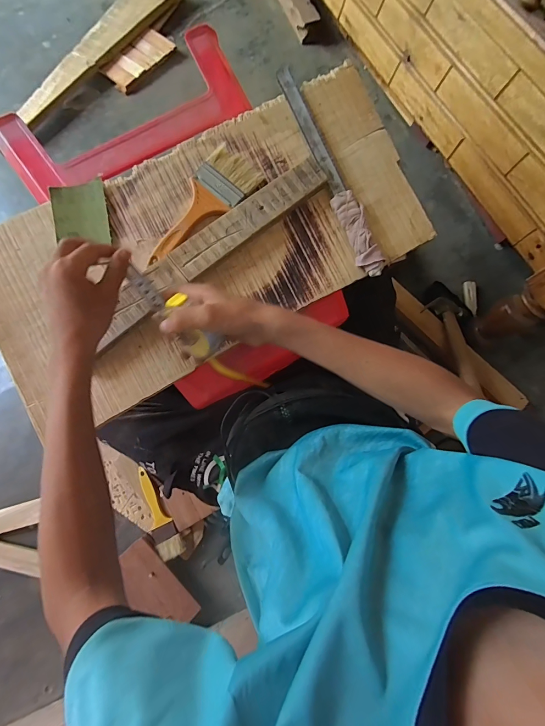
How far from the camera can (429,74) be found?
58.6cm

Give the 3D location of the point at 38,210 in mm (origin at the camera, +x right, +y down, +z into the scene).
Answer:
(-293, -191, 419)

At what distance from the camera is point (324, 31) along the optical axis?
0.89 meters

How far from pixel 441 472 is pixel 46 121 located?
1.17 metres

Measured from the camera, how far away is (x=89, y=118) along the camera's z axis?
34.89 inches

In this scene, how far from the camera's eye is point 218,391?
446 millimetres

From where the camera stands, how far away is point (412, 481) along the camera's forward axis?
0.30 meters

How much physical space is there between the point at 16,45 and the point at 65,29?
0.14 m

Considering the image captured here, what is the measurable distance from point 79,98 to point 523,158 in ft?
3.40

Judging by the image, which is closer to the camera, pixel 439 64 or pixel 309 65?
pixel 439 64

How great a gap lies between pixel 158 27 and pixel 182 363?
42.47 inches

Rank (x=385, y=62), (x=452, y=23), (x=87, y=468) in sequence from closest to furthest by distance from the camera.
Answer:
(x=87, y=468) → (x=452, y=23) → (x=385, y=62)

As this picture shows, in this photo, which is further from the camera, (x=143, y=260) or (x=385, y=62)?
(x=385, y=62)

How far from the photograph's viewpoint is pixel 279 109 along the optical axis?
0.46 m

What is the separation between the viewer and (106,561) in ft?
0.91

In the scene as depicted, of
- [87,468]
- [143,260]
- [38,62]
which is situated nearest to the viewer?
[87,468]

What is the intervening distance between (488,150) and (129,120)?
864 millimetres

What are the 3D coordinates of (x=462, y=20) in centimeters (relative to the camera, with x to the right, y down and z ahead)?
(29.9, -54.0, 52.7)

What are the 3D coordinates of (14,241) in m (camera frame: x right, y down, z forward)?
(-0.322, -0.151, 0.416)

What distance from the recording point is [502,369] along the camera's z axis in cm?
68.2

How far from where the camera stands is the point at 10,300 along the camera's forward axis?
1.346 feet

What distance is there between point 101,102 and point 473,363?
1124mm
